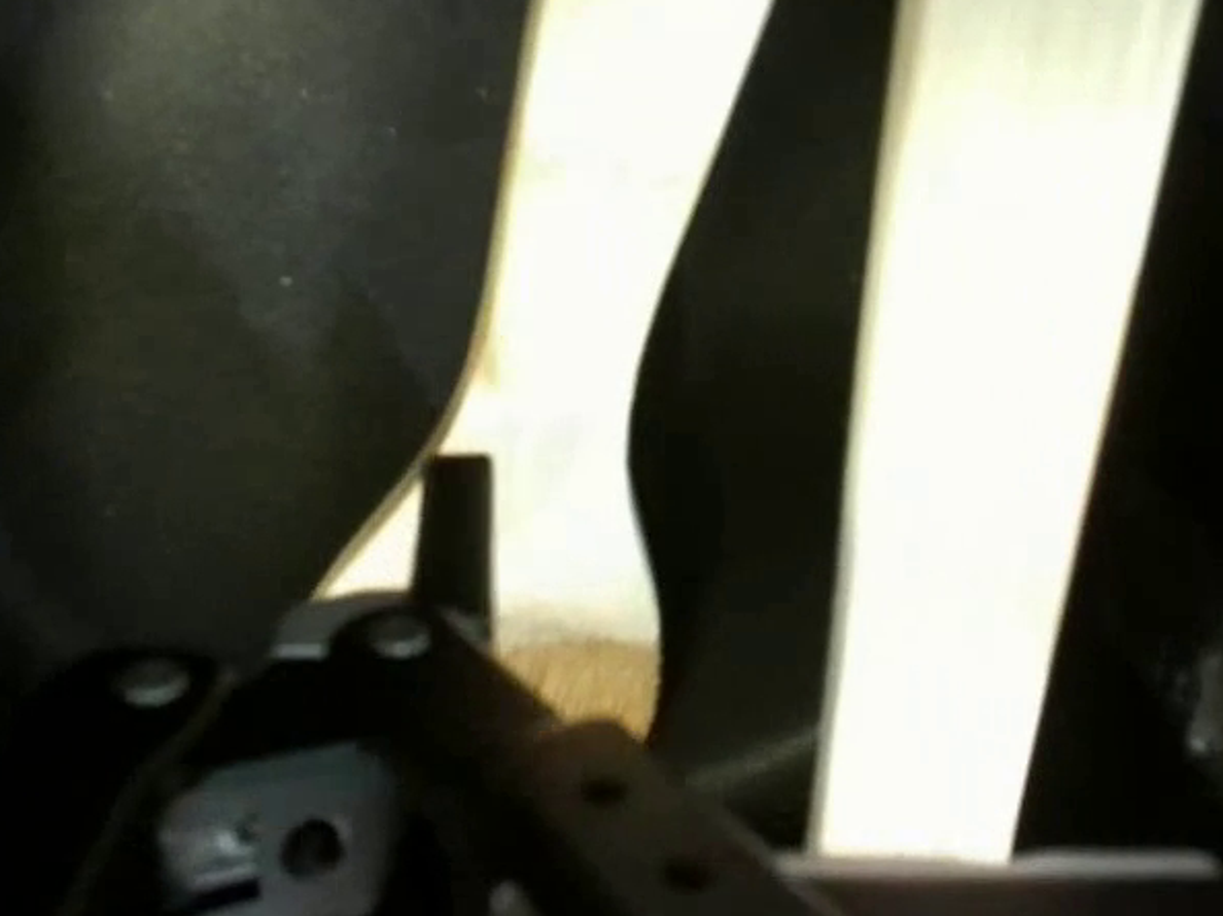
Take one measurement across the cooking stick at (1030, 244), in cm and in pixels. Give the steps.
Physical size ≈ 2.3 cm
Edges: (872, 222), (1144, 260)
Apparent size = √((1144 − 872)² + (260 − 222)²) = 275 px
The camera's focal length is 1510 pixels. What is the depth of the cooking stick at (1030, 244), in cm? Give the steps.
Distance = focal length × physical size / apparent size = 1510 × 2.3 / 275 = 12.6 cm
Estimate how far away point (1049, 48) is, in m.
0.122
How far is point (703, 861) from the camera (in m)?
0.088
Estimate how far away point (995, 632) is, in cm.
14.4
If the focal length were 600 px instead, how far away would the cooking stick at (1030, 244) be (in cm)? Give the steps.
Distance = focal length × physical size / apparent size = 600 × 2.3 / 275 = 5.0 cm
